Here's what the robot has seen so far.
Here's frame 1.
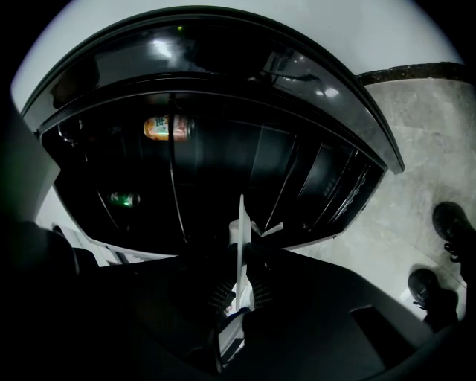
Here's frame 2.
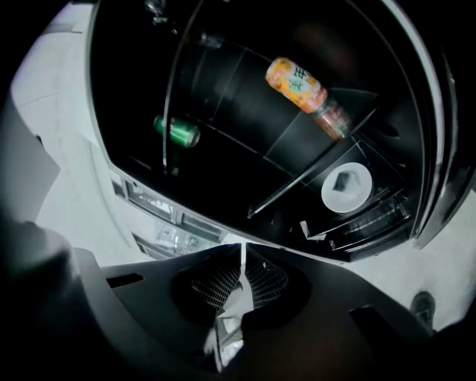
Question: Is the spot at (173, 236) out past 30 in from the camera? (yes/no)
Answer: yes

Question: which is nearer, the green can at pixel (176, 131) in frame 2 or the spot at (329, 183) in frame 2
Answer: the green can at pixel (176, 131) in frame 2

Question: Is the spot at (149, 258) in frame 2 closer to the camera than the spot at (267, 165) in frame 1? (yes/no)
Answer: no

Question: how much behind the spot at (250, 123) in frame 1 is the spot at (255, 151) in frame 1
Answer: about 2.2 in

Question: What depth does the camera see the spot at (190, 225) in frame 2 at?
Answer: about 55.4 in

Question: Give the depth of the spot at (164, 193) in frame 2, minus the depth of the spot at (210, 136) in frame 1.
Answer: -5.5 in

